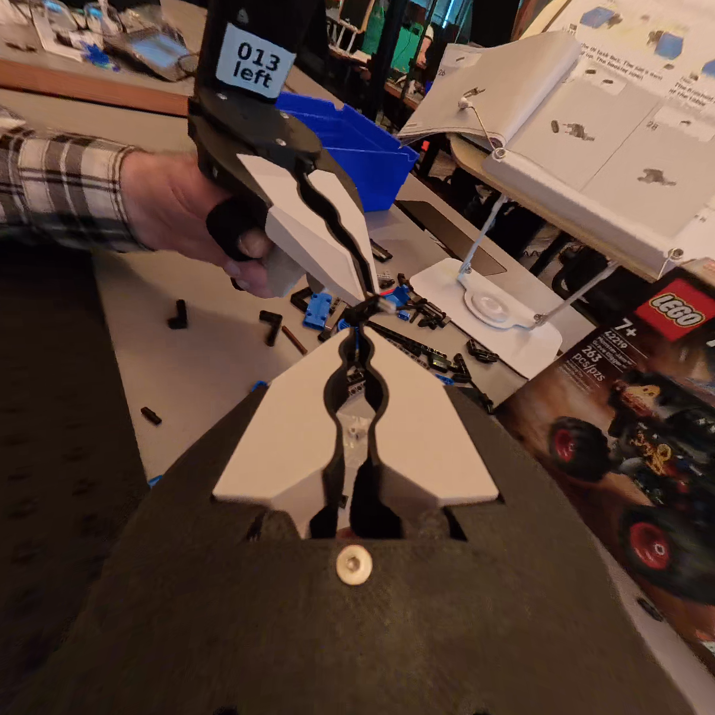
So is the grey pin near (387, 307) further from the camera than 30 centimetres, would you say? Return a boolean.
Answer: false
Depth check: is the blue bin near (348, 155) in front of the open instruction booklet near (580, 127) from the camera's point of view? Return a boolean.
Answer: false
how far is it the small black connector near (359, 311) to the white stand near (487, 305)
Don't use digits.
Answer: thirty-seven centimetres
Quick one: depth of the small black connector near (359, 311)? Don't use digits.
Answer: fourteen centimetres
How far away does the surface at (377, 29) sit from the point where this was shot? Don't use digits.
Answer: two hundred thirty-nine centimetres
